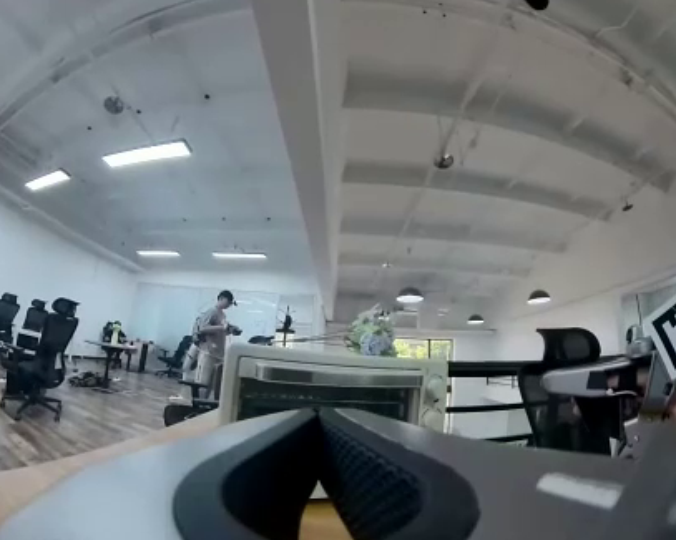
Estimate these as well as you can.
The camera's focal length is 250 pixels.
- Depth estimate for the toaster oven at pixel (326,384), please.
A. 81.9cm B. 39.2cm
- B.
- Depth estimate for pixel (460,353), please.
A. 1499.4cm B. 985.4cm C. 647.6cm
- C.
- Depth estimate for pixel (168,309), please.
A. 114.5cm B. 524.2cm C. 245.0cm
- B.
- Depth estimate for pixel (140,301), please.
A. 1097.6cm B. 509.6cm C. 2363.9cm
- B.
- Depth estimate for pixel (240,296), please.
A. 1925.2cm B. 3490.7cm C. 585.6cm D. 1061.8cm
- C.
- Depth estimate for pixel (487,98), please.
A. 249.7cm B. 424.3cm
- A.
